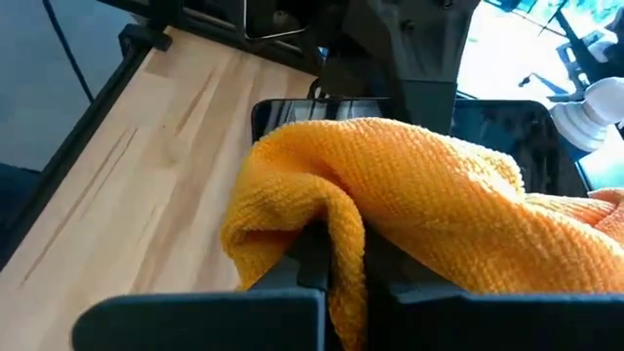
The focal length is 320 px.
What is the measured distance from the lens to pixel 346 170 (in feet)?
0.296

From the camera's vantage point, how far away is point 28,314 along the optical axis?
23.7cm

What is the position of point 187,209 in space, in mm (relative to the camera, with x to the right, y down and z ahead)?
(-125, 34, 313)

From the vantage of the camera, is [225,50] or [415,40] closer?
[415,40]

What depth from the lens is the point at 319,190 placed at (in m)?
0.089

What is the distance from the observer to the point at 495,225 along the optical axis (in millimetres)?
80

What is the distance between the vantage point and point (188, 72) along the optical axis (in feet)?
1.296

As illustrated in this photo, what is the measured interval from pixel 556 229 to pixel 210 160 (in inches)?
12.66

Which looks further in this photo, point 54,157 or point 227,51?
point 227,51

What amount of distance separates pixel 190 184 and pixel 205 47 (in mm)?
209

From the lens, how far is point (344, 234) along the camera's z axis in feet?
0.270

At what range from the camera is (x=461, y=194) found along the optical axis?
0.266 feet

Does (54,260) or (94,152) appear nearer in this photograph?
(54,260)

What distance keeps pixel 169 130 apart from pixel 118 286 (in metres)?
0.167

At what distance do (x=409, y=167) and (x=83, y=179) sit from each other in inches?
12.64

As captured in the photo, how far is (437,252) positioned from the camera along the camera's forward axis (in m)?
0.086

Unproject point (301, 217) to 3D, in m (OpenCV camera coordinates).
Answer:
(-0.003, 0.013, 0.094)
